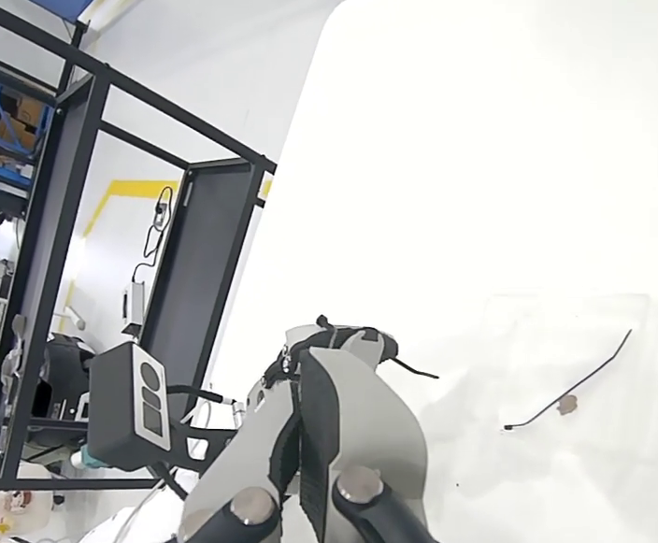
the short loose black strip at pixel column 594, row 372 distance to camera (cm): 28.3
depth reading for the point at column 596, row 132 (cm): 33.4
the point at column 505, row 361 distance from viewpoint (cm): 32.6
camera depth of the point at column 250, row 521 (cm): 7.2
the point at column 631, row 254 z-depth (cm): 29.2
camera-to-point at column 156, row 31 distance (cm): 341.7
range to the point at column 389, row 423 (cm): 9.2
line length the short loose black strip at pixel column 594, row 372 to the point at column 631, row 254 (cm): 7.9
